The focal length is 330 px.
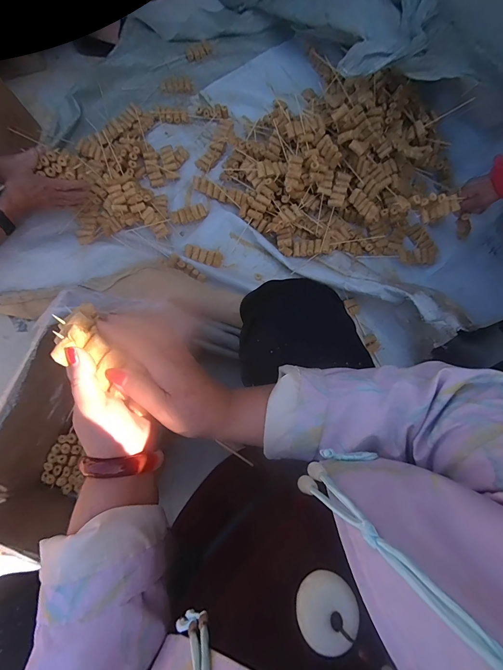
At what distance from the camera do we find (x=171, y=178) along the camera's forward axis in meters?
0.887

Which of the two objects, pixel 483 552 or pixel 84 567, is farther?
pixel 84 567

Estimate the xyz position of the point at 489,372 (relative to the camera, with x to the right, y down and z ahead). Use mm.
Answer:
(211, 33, 288)

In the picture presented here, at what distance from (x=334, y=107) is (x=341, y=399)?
845mm

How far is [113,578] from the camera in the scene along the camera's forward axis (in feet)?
0.808

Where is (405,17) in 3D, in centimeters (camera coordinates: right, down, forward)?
(36.6, -75.5, 77.3)

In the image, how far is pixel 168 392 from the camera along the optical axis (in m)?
0.286

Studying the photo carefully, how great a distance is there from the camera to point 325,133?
0.803 meters

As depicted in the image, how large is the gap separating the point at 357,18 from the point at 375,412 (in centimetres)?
100.6

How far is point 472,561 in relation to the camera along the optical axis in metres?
0.156

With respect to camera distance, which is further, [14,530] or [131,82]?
[131,82]

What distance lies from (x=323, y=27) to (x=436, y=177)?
494 mm

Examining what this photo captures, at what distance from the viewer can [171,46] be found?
1.009 metres

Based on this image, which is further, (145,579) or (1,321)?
(1,321)

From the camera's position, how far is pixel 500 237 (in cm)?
84.2

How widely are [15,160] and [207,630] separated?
0.874 m

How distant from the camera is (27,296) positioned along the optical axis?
0.800 meters

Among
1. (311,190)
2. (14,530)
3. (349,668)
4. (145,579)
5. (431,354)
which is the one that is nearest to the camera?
(349,668)

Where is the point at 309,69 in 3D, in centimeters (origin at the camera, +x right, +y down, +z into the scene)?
(17.1, -78.9, 96.7)

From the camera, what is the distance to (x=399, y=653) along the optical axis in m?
0.145

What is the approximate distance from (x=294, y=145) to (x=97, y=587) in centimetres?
92.4

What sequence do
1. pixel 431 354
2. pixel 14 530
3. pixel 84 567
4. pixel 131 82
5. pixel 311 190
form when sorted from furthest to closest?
1. pixel 131 82
2. pixel 311 190
3. pixel 431 354
4. pixel 14 530
5. pixel 84 567

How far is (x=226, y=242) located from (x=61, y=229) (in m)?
0.426
